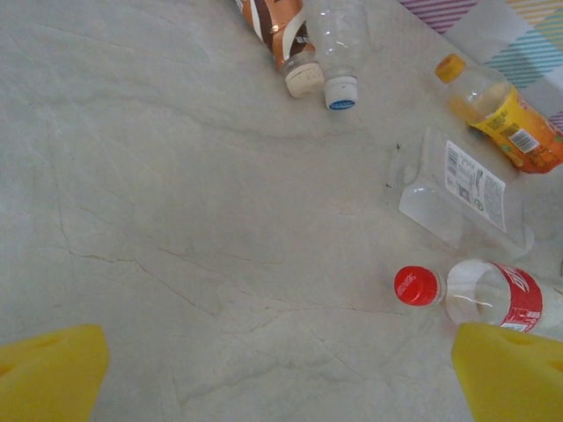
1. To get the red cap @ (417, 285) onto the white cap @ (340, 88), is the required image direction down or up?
Up
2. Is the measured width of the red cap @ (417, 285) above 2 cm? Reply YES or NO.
YES
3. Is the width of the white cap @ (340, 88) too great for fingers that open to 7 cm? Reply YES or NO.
NO
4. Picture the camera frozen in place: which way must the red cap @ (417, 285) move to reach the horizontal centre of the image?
Left
